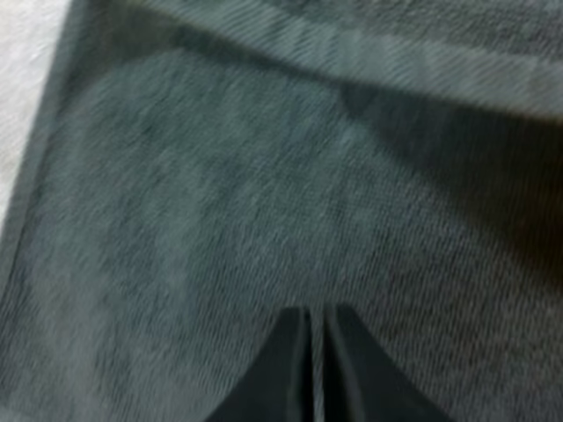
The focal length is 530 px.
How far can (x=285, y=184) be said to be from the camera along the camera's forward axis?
0.223m

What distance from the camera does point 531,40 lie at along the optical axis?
0.655 feet

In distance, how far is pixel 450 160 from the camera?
20.1cm

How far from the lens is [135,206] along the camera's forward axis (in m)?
0.246

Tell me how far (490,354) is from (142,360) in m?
0.142

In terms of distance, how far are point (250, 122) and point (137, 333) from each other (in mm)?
105

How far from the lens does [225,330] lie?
0.223 m

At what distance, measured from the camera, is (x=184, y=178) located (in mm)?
240

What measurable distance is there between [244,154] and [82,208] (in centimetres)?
8.5

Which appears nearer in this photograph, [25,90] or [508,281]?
[508,281]

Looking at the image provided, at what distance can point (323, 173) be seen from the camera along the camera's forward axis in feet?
0.716

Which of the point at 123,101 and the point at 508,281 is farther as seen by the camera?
the point at 123,101

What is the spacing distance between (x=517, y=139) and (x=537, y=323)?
66 mm

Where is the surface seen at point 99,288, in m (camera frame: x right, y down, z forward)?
(-0.086, 0.032, 0.246)

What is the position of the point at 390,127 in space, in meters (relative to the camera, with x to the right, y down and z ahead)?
(0.040, -0.036, 0.211)

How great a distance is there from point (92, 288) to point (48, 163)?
68 millimetres

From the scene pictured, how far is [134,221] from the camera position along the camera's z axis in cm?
24.5

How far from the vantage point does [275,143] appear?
22.7 cm

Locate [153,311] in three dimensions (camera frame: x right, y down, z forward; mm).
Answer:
(-59, 40, 235)

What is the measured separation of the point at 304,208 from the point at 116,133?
0.102 meters

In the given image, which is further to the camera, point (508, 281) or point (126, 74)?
point (126, 74)
